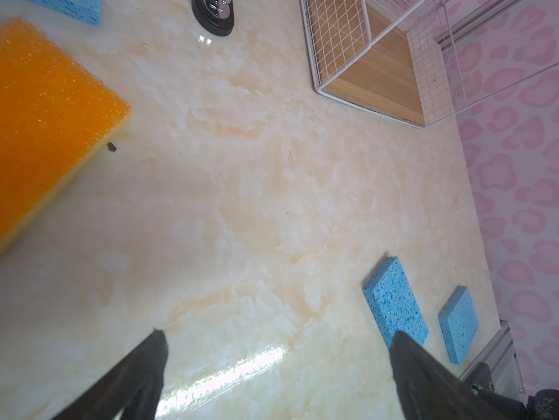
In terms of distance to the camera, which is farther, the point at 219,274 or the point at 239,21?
the point at 239,21

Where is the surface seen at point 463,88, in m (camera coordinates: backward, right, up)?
(-0.675, 0.525, 0.324)

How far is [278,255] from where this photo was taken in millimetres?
234

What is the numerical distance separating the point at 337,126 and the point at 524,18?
2.118ft

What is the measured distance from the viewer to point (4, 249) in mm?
127

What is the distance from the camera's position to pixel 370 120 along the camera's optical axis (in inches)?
14.94

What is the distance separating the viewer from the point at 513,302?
597mm

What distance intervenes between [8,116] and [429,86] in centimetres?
70.4

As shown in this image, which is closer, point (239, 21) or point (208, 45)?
point (208, 45)

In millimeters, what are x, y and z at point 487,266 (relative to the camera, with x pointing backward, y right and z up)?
(-583, 511, -130)

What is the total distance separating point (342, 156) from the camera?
32.1 cm

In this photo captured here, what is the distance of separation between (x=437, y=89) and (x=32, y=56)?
73.4 centimetres

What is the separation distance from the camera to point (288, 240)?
244mm

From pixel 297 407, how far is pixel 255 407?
0.047 m

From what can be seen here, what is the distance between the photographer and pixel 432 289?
40.4 cm

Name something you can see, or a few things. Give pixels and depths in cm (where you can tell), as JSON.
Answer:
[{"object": "white wire-mesh shelf", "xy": [338, 44]}, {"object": "cream marble-look table", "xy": [258, 182], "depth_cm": 23.5}]

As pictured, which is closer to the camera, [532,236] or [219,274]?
[219,274]

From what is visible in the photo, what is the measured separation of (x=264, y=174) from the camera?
241mm
